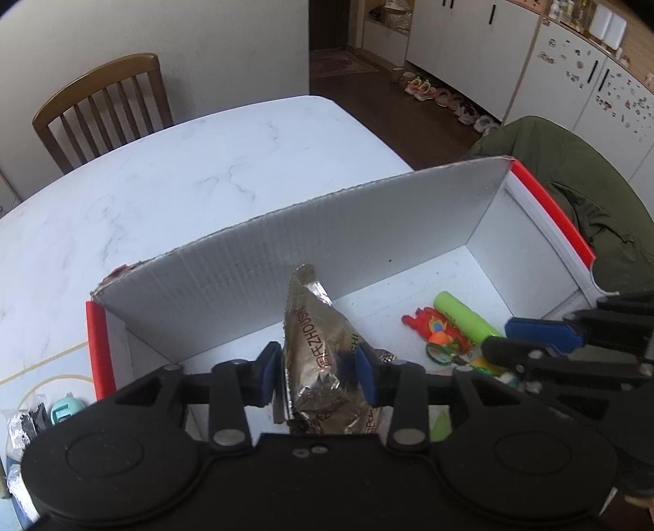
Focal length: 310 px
The 3D distance between point (x=157, y=412) and point (x=138, y=337) comes to 11.3 centimetres.
The distance from the camera to point (x=157, y=412) is 6.3 centimetres.
The camera is separated from point (x=536, y=129) by 40.8 centimetres.
Point (x=239, y=405) lies at a distance from point (x=536, y=129) of about 61.9 centimetres.
The distance between the lens and point (x=76, y=359) is 19.9 centimetres.
The depth of point (x=138, y=337) is 15.5 centimetres.
Relative to the camera, point (x=321, y=56) sits at a depth of 217.7 centimetres.
